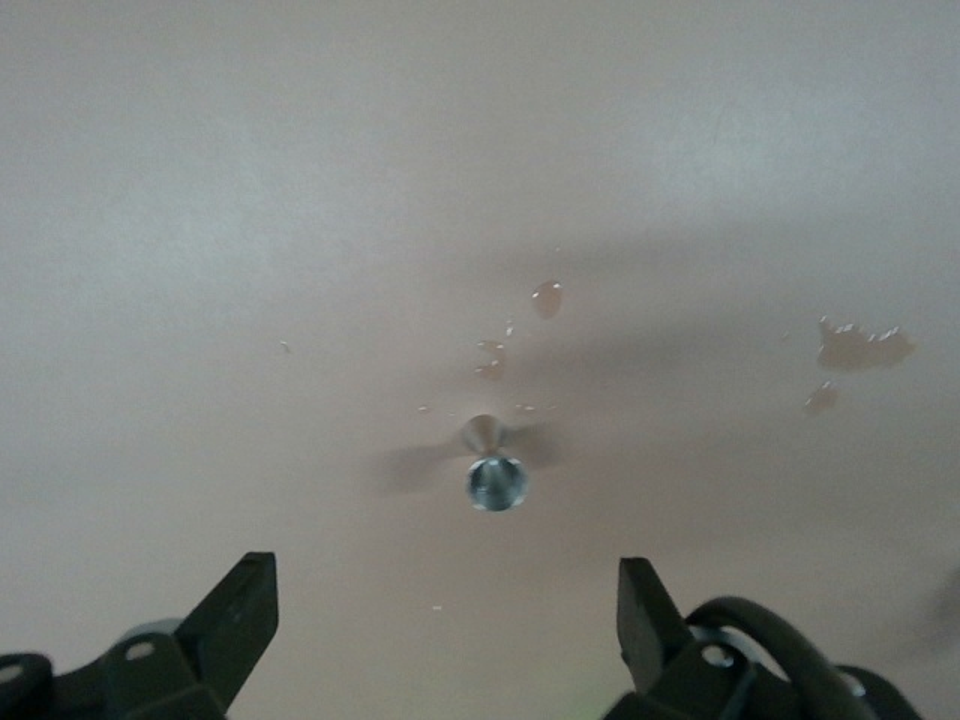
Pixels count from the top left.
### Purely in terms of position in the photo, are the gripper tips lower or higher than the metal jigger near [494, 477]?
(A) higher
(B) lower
B

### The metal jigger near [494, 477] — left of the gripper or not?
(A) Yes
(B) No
B

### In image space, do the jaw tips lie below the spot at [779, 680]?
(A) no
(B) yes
A

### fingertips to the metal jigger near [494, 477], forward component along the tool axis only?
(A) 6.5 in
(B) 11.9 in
B

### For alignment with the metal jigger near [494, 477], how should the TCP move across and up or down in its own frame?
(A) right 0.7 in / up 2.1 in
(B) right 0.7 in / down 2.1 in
B

